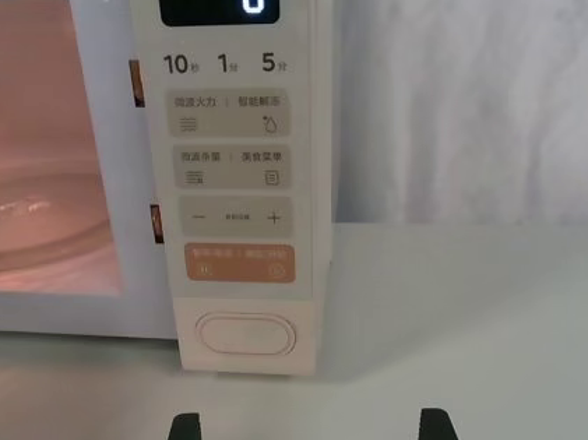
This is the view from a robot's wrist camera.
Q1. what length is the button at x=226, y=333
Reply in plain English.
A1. The estimated length of the button at x=226, y=333 is 2.2in.

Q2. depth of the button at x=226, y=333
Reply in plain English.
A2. Along the camera's viewing axis, the button at x=226, y=333 is 12.3in out.

